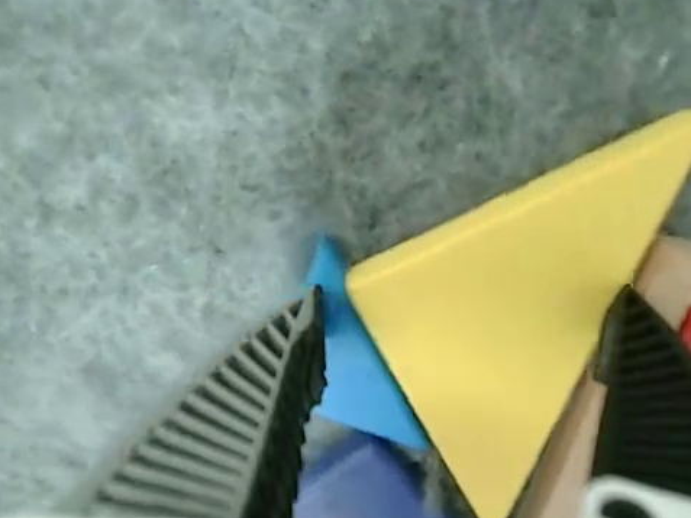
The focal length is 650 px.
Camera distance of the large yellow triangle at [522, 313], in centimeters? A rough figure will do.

13 centimeters.

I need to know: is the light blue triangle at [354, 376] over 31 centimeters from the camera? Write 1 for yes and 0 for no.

0

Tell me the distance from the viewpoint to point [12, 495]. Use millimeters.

157 millimeters.

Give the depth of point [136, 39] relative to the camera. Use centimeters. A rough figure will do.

12 centimeters.

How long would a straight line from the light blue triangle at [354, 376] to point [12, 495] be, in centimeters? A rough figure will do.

9 centimeters.

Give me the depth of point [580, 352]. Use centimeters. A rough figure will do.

13 centimeters.

